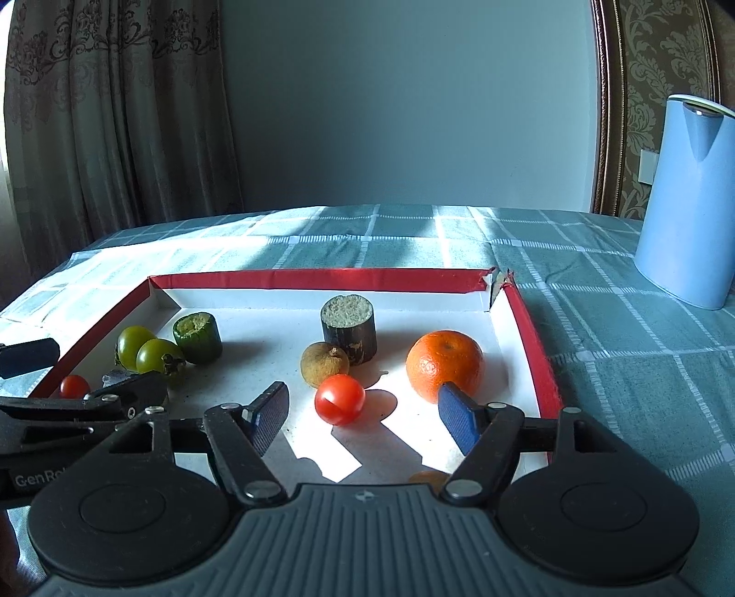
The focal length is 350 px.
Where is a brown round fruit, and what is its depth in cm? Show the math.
Location: (325, 363)
Edges: (301, 372), (344, 352)
Size in pixels = √((344 - 301)² + (372 - 352)²) = 47 px
Physical size ≈ 2.8 cm
Depth = focal length · physical size / size in pixels = 350 · 2.8 / 47 = 20.9 cm
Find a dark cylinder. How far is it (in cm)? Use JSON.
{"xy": [349, 329], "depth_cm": 20.1}
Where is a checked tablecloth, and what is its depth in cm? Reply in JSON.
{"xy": [620, 344], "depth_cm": 21.1}
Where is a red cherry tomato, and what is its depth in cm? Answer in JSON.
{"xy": [340, 399], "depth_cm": 17.1}
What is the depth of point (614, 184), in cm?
66.5
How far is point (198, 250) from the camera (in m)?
0.42
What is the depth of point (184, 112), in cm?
92.6
